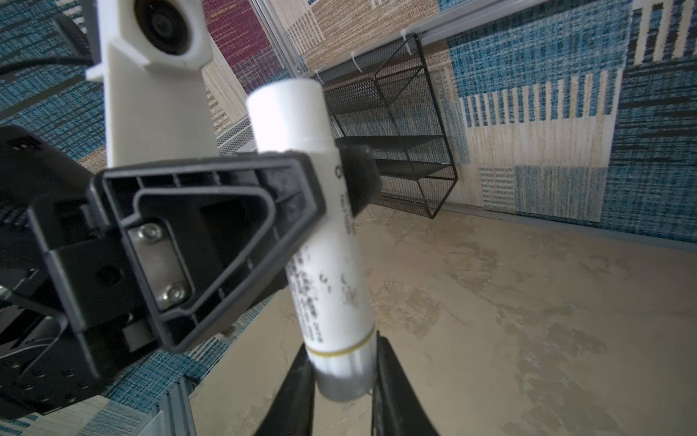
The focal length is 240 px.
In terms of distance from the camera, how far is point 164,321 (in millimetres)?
84

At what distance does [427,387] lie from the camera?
38.5cm

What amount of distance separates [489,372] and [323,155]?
43.5cm

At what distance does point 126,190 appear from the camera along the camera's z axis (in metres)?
0.09

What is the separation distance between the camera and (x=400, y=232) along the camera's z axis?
2.137 feet

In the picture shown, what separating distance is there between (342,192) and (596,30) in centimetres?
44.7

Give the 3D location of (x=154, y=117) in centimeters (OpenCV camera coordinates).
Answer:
(-8.8, -4.2, 11.3)

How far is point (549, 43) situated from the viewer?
1.121 ft

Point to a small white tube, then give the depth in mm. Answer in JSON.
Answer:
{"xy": [324, 245], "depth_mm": 70}

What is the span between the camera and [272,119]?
64 mm

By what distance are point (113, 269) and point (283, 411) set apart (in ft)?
0.26

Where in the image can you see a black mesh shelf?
(396, 132)

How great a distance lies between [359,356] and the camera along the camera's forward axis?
0.249 feet

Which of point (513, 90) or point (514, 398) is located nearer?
point (514, 398)

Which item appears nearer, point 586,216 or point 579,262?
point 579,262

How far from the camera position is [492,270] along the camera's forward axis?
46.4 cm

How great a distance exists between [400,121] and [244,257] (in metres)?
0.60

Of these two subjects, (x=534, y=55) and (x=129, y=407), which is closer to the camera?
(x=534, y=55)

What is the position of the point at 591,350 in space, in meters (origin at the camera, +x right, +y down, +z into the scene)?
(0.331, 0.169, 0.328)
